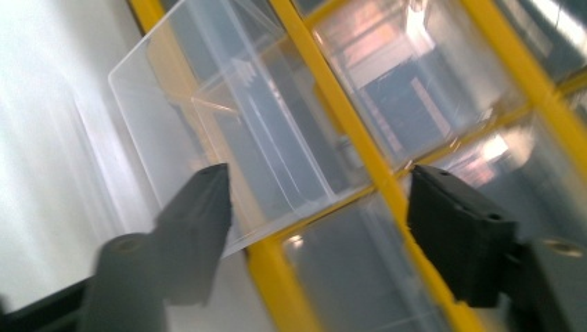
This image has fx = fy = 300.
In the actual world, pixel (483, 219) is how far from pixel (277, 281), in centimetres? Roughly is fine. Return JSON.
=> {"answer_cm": 16}
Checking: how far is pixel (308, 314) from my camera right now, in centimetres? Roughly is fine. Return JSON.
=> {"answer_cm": 21}
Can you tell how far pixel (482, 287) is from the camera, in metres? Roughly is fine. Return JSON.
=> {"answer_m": 0.07}
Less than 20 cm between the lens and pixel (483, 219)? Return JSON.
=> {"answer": true}
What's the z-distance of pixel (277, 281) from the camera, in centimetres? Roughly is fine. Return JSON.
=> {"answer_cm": 21}
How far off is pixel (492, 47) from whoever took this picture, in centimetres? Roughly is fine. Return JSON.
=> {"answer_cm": 17}
